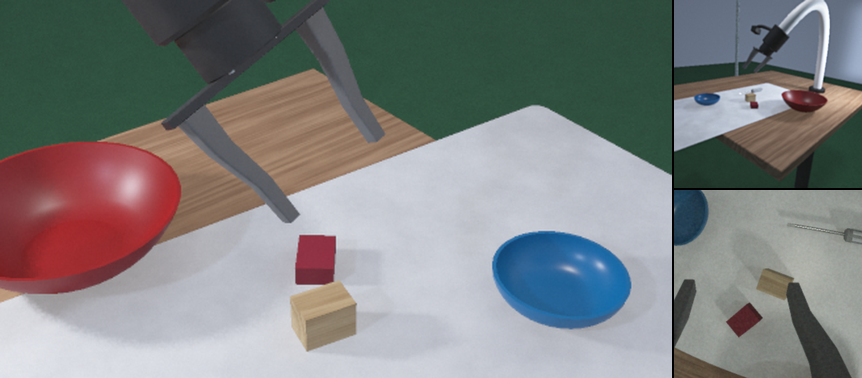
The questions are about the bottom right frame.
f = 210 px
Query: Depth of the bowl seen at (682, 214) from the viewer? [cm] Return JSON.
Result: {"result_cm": 30.2}
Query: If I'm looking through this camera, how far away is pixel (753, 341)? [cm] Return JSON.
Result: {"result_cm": 30.0}
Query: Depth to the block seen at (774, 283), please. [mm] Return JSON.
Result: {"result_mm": 254}
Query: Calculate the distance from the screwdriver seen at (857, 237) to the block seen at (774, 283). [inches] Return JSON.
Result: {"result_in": 4.7}
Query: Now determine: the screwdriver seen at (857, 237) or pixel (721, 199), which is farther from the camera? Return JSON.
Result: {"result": "pixel (721, 199)"}
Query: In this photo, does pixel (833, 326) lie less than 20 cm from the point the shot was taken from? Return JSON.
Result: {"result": false}
